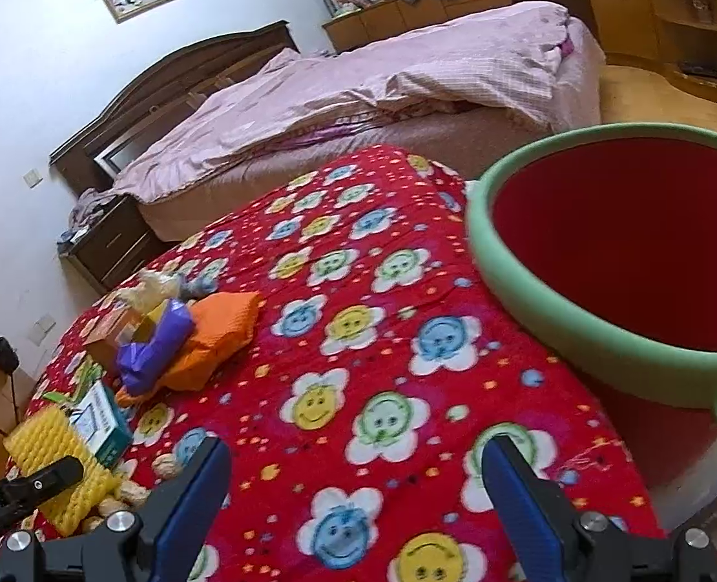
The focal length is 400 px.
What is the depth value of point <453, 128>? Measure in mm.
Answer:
From the lens, point <453, 128> is about 754 mm away.
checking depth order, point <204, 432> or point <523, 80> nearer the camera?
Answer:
Point <204, 432> and point <523, 80> differ in depth, and the closer of them is point <204, 432>.
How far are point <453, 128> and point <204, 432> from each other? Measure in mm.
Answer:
The Euclidean distance from point <453, 128> to point <204, 432> measures 742 mm.
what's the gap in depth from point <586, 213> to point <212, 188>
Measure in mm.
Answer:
The depth offset of point <212, 188> relative to point <586, 213> is 1015 mm.
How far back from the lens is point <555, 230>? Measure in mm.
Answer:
The camera's distance to point <555, 230> comes out to 304 mm.
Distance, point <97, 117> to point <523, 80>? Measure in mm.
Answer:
Taking depth into account, point <97, 117> and point <523, 80> are 2217 mm apart.
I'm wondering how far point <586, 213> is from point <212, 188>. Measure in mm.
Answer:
In the real scene, point <212, 188> and point <586, 213> are separated by 1276 mm, point to point.
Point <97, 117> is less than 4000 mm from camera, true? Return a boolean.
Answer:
true
